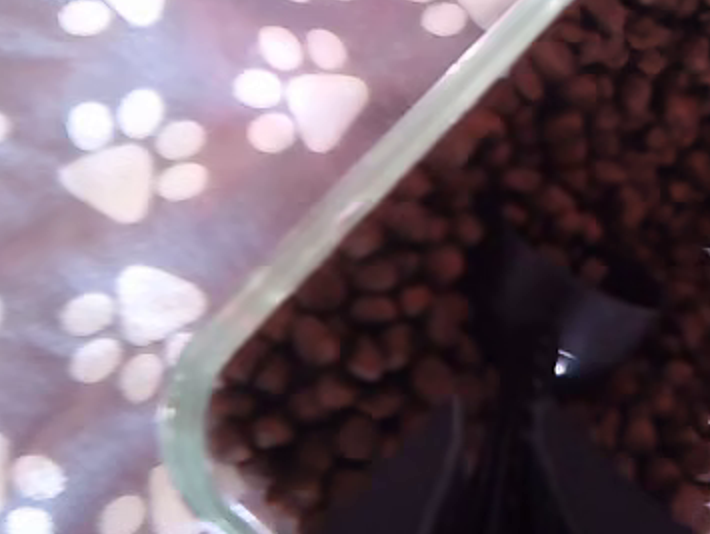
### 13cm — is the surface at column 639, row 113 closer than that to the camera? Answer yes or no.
No

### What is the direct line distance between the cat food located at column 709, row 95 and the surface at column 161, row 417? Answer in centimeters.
14.8

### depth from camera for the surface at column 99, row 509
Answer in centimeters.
22.0

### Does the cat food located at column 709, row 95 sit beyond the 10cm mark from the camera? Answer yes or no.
Yes

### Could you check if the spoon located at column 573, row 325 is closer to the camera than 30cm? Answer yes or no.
Yes

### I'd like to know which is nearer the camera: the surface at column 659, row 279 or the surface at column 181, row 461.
surface at column 659, row 279

